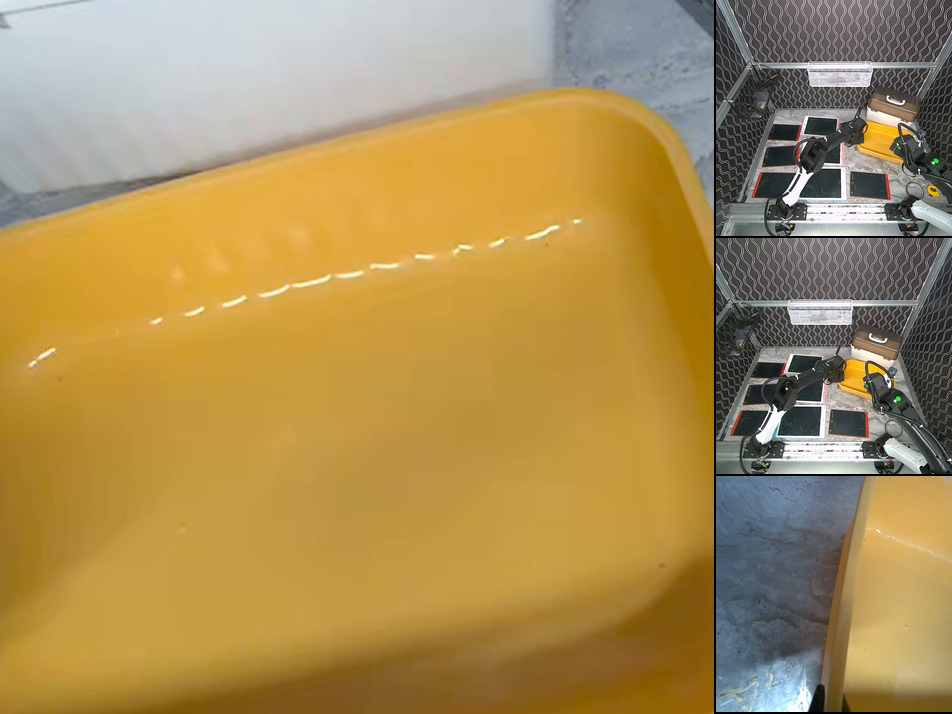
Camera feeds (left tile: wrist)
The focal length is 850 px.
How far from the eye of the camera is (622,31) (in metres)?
0.48

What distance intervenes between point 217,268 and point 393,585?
167 mm

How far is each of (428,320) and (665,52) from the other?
0.20m

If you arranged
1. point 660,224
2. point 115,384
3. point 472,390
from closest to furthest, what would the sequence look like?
1. point 660,224
2. point 472,390
3. point 115,384

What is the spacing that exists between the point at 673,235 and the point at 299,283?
18.4 centimetres

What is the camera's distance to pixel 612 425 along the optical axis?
375mm

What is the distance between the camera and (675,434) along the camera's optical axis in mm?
362

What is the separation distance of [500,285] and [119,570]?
21.8 centimetres

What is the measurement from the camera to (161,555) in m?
0.40

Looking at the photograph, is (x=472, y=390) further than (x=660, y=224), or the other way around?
(x=472, y=390)

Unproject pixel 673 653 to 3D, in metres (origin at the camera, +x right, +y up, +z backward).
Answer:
(0.126, -0.110, -0.323)

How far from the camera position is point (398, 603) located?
364 mm

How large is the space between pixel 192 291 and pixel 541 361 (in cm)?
17.5

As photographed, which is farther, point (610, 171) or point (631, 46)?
point (631, 46)

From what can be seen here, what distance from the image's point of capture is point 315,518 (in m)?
0.39

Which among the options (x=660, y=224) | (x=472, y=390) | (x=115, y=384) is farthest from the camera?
(x=115, y=384)

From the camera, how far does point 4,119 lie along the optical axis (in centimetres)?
43.8

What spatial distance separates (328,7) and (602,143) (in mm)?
133

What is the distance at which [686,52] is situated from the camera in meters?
0.46

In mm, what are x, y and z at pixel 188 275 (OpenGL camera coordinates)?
(-79, 36, -432)

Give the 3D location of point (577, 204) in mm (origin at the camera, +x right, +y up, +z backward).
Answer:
(110, 70, -413)

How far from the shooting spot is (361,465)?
397 mm
